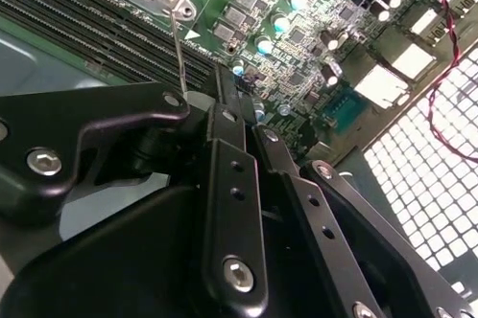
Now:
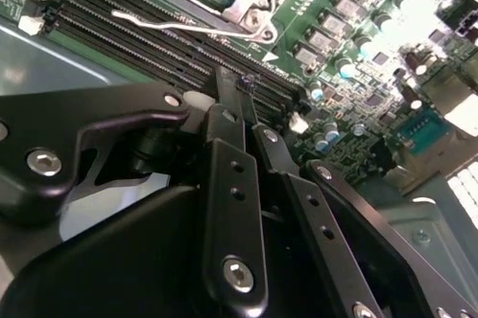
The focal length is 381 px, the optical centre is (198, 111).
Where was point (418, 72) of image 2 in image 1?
[330, 47]
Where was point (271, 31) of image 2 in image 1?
[190, 8]
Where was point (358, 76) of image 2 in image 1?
[278, 54]
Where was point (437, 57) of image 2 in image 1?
[349, 35]
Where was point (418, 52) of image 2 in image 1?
[331, 30]
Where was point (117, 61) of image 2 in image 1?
[44, 39]
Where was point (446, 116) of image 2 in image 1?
[356, 88]
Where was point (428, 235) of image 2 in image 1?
hidden
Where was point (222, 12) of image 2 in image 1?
out of view
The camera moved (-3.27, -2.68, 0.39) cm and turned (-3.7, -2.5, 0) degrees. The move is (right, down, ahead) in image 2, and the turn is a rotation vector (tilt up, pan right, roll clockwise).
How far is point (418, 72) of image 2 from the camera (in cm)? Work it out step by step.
In image 1: (330, 47)
Lens distortion: small
Without the rotation = (330, 47) rotated by (3.7, 2.5, 0) degrees = (351, 20)
Disparity in x = 351 - 418 = -67 px
Pixels from centre = 351 - 198 = 153 px
Depth = (focal length * move right - pixels from centre * move ahead) / disparity = (381 * (-3.27) - 153 * 0.39) / (-67) = (-1245.87 - 59.67) / (-67) = -1305.54 / (-67) = 19.5 cm
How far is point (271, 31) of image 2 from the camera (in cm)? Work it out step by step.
In image 1: (190, 8)
Lens distortion: small
Without the rotation = (190, 8) rotated by (3.7, 2.5, 0) degrees = (207, -19)
Disparity in x = 207 - 271 = -64 px
Pixels from centre = 207 - 198 = 9 px
Depth = (focal length * move right - pixels from centre * move ahead) / disparity = (381 * (-3.27) - 9 * 0.39) / (-64) = (-1245.87 - 3.51) / (-64) = -1249.38 / (-64) = 19.5 cm
